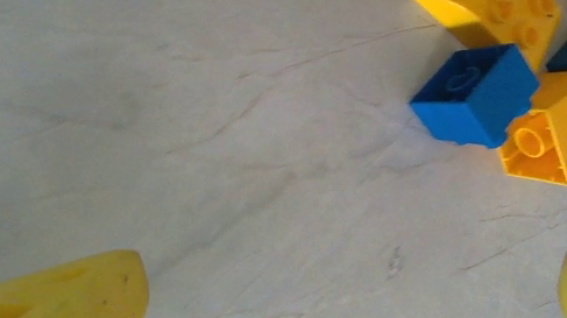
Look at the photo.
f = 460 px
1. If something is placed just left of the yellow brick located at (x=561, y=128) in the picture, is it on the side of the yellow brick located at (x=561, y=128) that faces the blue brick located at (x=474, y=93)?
yes
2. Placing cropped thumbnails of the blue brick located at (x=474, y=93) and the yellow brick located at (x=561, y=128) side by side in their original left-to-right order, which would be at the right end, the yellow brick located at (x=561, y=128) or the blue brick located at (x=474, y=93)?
the yellow brick
